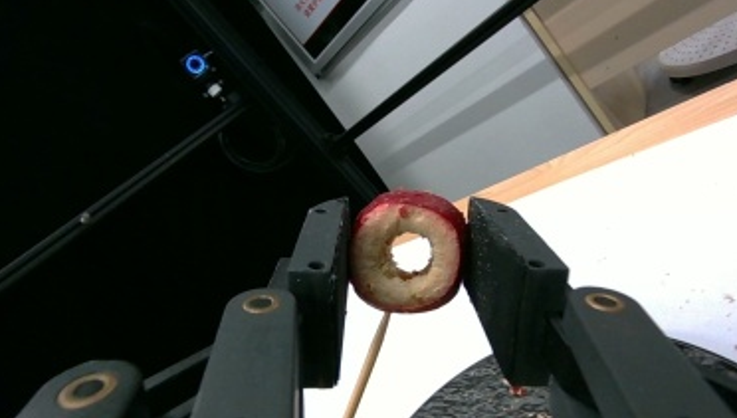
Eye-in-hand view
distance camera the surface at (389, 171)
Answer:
around 1.7 m
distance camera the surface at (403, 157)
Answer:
around 1.7 m
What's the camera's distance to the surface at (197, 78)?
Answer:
around 1.4 m
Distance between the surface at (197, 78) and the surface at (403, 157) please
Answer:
around 0.8 m
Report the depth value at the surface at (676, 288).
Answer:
around 0.2 m
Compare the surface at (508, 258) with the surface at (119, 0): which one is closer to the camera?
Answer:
the surface at (508, 258)
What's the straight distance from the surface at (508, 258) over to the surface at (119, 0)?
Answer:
around 1.5 m
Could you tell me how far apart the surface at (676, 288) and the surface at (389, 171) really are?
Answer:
around 1.5 m
